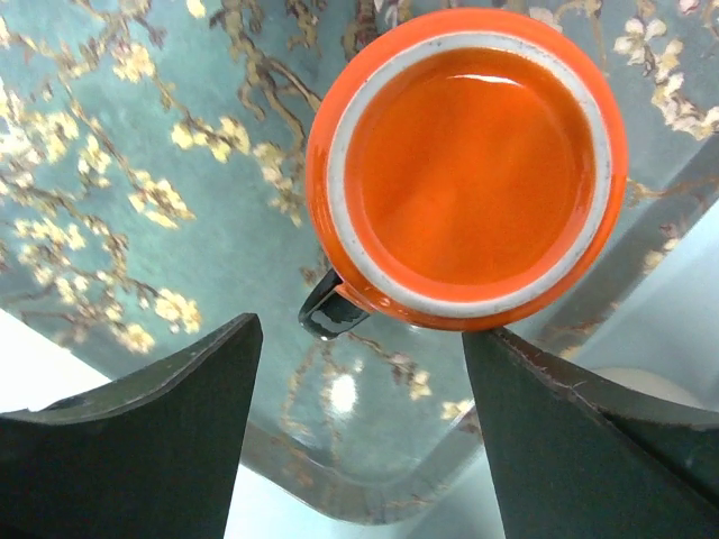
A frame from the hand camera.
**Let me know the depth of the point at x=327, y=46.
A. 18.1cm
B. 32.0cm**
A. 18.1cm

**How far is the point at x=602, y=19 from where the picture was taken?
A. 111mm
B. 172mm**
B. 172mm

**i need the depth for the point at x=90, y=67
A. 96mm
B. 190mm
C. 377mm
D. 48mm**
B. 190mm

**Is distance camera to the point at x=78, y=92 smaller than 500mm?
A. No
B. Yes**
B. Yes

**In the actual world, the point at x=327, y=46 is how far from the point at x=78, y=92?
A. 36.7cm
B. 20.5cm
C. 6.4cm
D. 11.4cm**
D. 11.4cm

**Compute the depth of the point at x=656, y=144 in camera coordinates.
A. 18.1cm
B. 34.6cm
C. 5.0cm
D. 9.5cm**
A. 18.1cm

